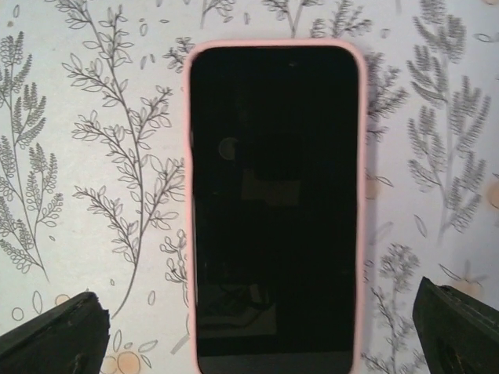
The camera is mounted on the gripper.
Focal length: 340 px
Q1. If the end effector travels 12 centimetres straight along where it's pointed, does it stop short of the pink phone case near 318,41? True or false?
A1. False.

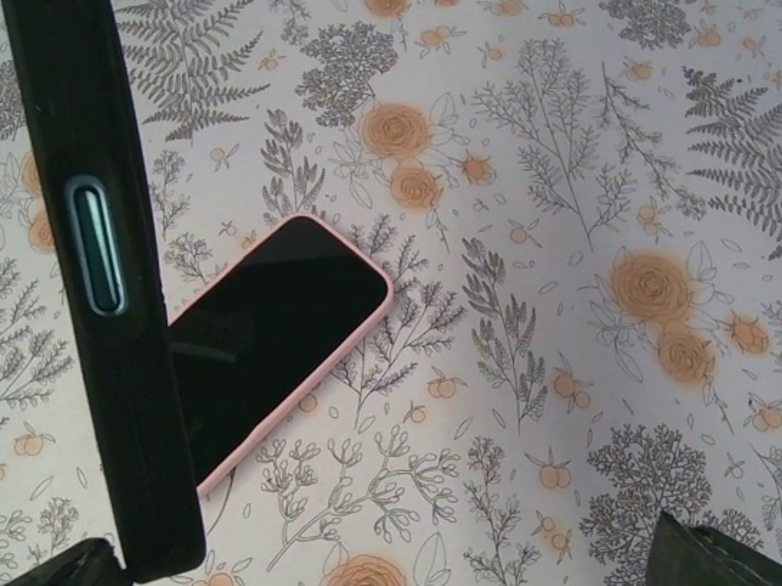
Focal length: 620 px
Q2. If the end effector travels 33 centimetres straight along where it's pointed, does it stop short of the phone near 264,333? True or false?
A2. False.

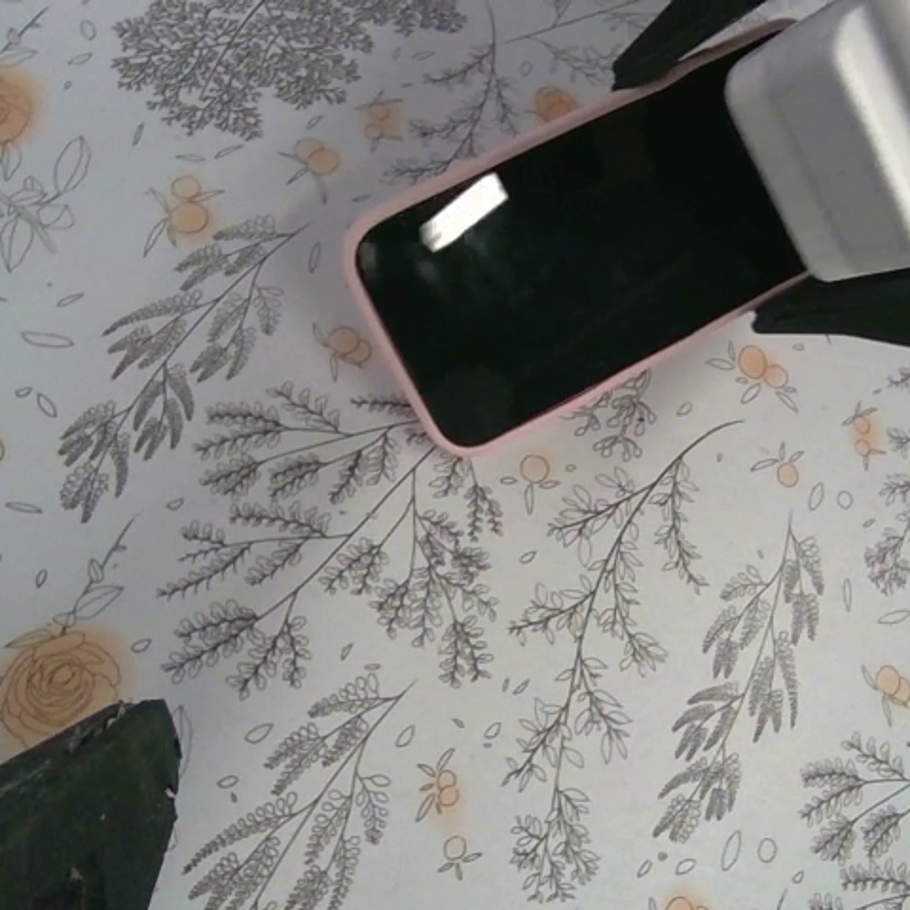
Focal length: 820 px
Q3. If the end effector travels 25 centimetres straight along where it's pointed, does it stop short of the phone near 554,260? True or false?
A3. False.

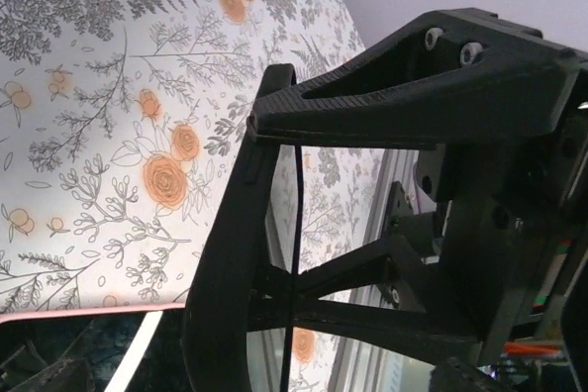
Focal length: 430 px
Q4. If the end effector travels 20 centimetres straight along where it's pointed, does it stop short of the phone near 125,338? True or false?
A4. False.

